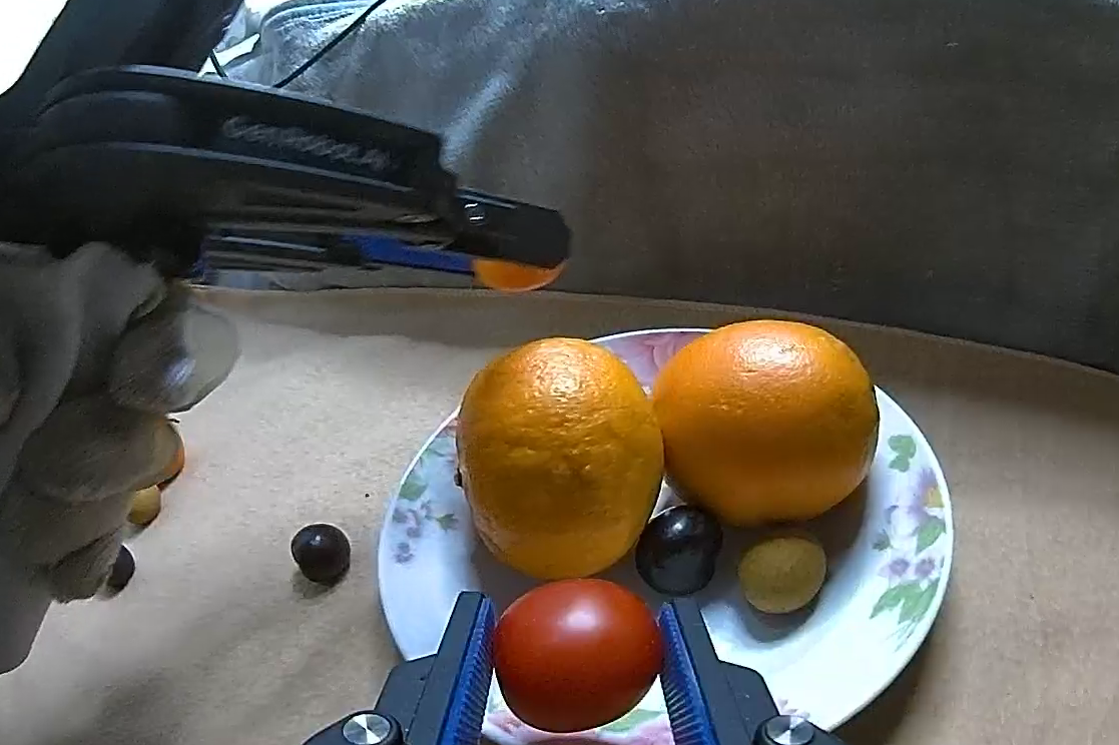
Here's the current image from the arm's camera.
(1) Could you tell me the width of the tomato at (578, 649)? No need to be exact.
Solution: 3 cm.
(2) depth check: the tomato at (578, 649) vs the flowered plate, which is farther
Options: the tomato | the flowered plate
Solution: the flowered plate
